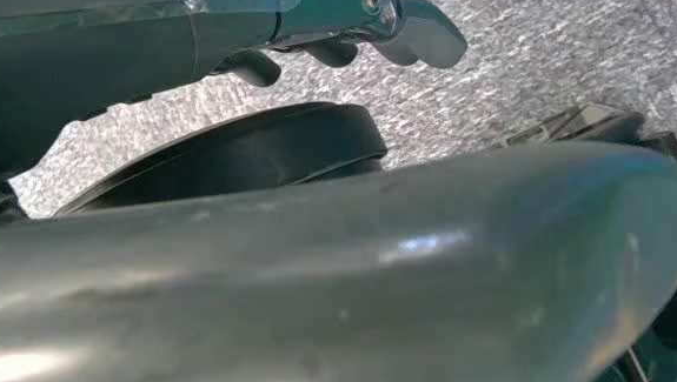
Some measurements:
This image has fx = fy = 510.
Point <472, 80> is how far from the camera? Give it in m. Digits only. 0.457
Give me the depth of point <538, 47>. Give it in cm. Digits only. 42.5
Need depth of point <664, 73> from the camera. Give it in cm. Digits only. 38.6
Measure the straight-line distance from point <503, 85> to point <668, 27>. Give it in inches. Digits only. 5.2
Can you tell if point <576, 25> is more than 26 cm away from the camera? Yes
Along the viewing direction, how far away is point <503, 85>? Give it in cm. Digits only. 44.4
